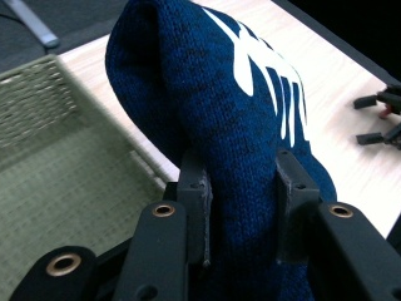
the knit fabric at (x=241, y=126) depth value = 3.3 in
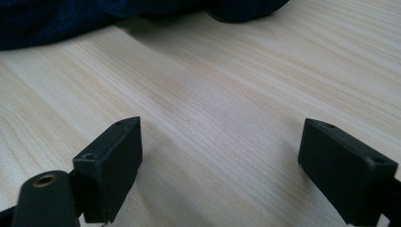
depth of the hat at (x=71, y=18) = 5.6 in
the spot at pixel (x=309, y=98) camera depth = 4.8 in
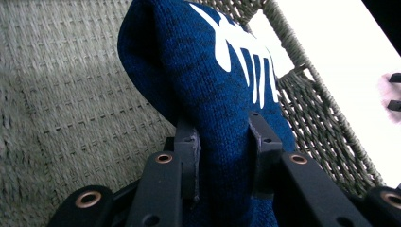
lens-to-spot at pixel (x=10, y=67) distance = 8.0 in
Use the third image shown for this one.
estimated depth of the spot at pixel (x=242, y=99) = 3.6 in
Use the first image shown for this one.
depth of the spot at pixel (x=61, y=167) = 15.3 in
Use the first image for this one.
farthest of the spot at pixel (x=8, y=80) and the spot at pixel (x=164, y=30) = the spot at pixel (x=8, y=80)
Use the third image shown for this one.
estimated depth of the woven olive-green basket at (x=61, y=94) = 8.5 in
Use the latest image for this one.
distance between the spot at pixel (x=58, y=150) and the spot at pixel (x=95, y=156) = 1.4 in
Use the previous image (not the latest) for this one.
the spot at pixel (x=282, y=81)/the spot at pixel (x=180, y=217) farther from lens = the spot at pixel (x=282, y=81)
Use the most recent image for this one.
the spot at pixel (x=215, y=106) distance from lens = 3.3 in
